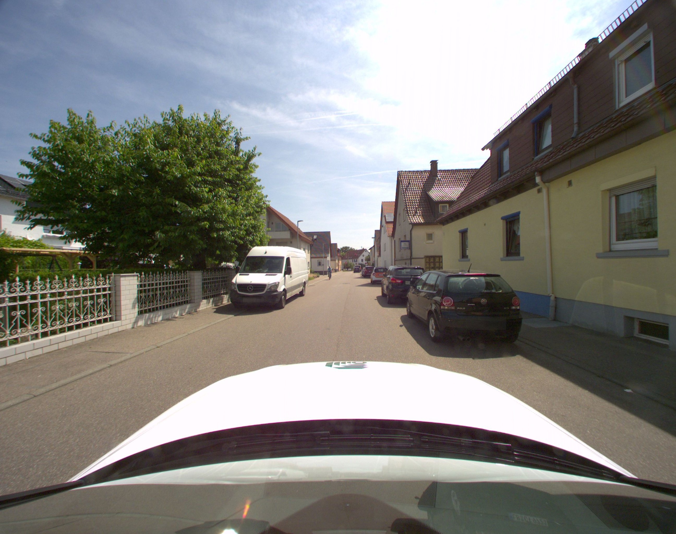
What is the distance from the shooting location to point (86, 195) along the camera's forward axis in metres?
7.49

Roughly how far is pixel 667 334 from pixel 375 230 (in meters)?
52.8

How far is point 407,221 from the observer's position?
23472 millimetres

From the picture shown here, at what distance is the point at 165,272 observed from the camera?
8635mm

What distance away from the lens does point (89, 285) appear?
5.71 m

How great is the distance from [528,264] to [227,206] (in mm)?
10153

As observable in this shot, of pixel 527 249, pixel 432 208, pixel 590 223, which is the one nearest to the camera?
pixel 590 223

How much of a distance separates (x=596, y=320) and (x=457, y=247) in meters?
7.25

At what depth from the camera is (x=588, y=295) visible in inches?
215

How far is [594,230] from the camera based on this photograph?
17.4 feet

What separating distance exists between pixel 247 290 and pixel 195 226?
2.73m

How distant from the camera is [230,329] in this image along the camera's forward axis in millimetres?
6780

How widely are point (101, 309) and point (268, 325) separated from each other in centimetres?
412

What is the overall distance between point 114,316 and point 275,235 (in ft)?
89.6

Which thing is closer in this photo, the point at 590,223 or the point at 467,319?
the point at 467,319

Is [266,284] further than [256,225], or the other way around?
[256,225]

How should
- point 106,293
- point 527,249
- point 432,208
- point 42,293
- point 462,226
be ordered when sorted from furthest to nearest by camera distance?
1. point 432,208
2. point 462,226
3. point 527,249
4. point 106,293
5. point 42,293

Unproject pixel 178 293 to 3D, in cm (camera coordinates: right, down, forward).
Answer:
(-601, 103, 927)

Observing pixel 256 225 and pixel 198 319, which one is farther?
pixel 256 225

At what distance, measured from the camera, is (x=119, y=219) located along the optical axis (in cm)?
770

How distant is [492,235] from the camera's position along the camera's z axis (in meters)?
9.17

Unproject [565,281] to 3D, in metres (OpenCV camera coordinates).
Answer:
(5.34, 0.39, 6.07)

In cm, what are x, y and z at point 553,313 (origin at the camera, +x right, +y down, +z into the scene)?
(529, 118, 636)
